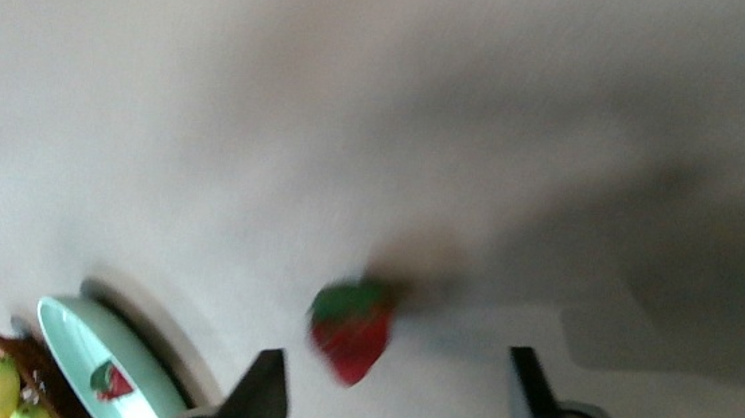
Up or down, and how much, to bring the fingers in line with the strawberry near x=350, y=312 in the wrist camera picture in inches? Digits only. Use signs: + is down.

-0.3

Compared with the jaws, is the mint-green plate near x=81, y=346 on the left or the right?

left

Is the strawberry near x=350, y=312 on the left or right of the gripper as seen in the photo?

left

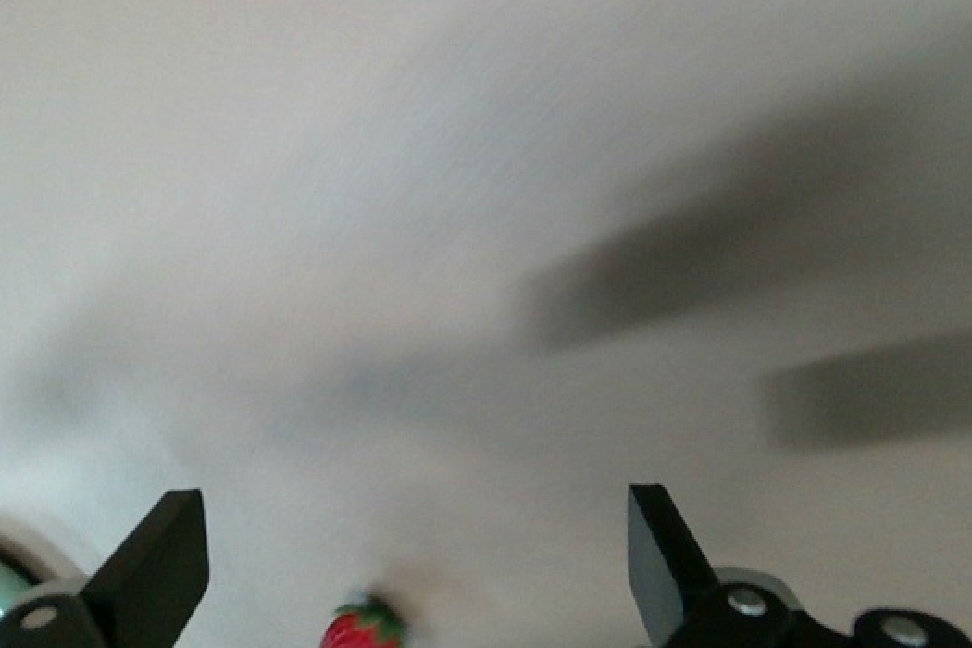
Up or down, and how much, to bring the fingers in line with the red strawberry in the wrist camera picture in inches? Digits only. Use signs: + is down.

4.0

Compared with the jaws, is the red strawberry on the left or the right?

left

